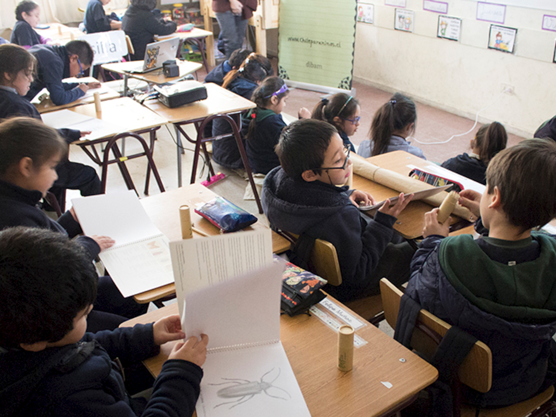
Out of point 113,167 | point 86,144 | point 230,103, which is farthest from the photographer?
point 113,167

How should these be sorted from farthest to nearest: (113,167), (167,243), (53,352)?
(113,167)
(167,243)
(53,352)

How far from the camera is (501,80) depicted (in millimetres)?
4473

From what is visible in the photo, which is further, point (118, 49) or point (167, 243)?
point (118, 49)

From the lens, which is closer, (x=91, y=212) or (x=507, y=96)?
(x=91, y=212)

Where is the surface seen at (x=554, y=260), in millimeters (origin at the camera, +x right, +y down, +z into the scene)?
(680, 128, 1145)

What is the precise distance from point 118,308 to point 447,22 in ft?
14.7

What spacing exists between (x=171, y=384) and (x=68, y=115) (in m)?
2.44

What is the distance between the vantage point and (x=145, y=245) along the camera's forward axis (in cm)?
163

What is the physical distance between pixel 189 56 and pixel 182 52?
0.37 ft

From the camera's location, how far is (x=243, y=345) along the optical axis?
111 centimetres

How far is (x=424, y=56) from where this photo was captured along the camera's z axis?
5.16 meters

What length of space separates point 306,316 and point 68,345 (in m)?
0.61

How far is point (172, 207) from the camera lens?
1.91m

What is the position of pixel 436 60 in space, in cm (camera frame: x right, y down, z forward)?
(173, -160, 504)

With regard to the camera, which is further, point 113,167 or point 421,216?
point 113,167

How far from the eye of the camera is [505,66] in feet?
14.4

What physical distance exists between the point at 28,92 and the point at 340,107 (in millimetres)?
2238

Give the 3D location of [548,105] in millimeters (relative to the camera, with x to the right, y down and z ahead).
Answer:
(2415, -917, 4143)

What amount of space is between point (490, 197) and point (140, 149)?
3.62m

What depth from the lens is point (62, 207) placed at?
279 centimetres

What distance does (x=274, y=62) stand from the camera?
6976 mm

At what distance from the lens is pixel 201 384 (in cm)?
103
